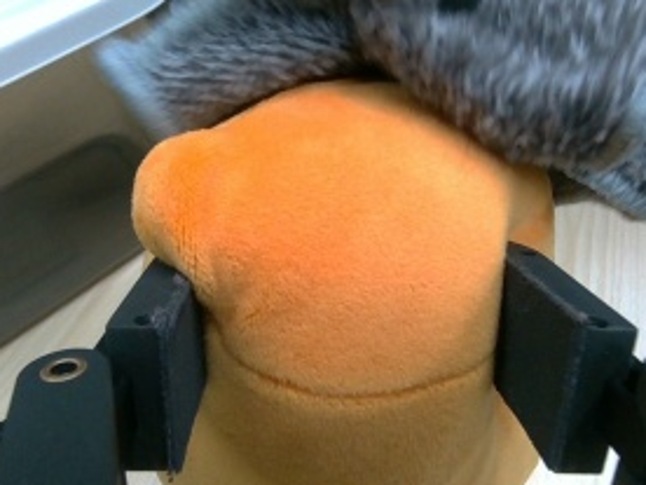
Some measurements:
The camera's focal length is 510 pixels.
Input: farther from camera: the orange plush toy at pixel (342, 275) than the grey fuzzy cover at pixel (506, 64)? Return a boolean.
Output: False
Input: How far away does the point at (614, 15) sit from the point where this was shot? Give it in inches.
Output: The depth of the point at (614, 15) is 3.8 in.
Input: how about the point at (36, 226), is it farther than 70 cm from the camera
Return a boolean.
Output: False
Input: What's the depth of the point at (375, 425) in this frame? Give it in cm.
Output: The camera is separated from the point at (375, 425) by 8.1 cm.
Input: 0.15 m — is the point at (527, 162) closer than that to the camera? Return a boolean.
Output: True
